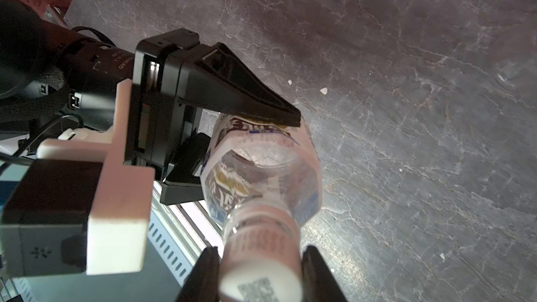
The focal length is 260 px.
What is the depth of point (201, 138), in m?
0.226
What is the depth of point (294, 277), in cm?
8.5
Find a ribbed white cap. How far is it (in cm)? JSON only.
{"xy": [261, 263], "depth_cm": 8.4}
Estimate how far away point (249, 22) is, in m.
0.389
